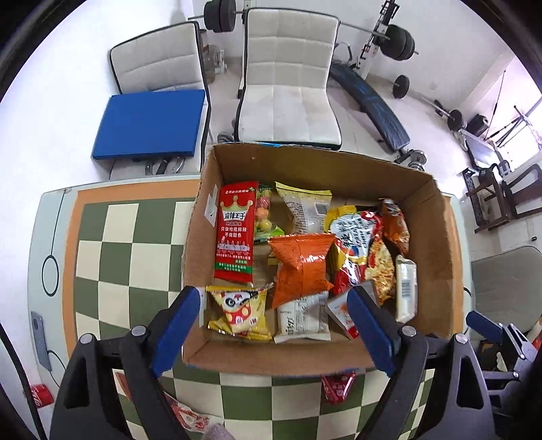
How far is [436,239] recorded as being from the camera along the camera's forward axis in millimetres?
237

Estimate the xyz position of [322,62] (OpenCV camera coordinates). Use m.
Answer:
(0.247, -0.819, 0.731)

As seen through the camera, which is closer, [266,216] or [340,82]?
[266,216]

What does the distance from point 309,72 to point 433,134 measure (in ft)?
5.941

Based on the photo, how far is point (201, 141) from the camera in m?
0.677

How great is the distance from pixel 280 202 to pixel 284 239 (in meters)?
0.079

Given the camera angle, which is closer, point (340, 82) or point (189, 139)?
point (189, 139)

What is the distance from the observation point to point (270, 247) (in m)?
0.293

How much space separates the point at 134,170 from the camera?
0.633 meters

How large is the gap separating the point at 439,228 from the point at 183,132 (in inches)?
29.66

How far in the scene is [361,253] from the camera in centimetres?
26.3

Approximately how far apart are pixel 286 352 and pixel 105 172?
86.6 cm

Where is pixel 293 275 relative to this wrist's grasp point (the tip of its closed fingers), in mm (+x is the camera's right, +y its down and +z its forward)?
(26, 15, 103)

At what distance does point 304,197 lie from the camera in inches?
10.64

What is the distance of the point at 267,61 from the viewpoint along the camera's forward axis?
0.742 m

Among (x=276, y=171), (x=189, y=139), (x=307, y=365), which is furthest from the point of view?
(x=189, y=139)

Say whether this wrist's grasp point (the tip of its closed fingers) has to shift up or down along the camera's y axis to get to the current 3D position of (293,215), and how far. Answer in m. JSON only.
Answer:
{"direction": "up", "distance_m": 0.056}

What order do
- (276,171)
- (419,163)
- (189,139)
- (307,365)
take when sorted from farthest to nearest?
(419,163) → (189,139) → (276,171) → (307,365)

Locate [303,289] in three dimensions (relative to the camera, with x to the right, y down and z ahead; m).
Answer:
(0.038, 0.068, 0.237)

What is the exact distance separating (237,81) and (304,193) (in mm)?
1753

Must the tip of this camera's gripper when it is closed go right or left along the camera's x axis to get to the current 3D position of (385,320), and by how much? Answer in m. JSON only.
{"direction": "right", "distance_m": 0.055}

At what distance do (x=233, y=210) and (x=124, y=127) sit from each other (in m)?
0.680

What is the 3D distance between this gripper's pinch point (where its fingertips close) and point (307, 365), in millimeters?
121

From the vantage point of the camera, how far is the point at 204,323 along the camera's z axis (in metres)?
0.228

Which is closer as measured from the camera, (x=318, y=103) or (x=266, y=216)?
(x=266, y=216)

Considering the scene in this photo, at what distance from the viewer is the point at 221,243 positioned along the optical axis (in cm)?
27.7

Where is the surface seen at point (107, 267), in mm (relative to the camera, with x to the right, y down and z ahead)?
(-288, 62, 278)
